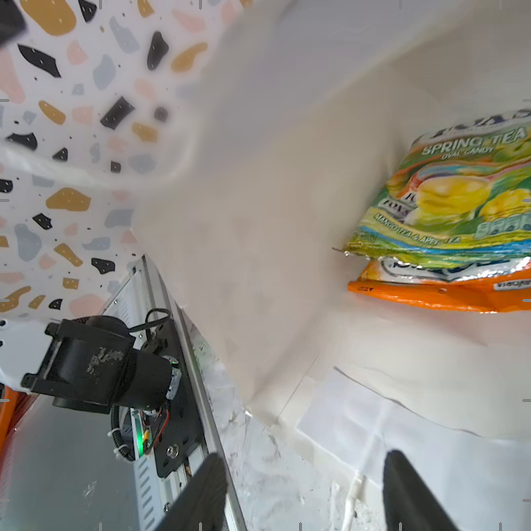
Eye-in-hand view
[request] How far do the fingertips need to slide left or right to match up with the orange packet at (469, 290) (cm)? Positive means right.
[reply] 10.7
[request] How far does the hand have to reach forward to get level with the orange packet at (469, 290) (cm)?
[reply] 12.4
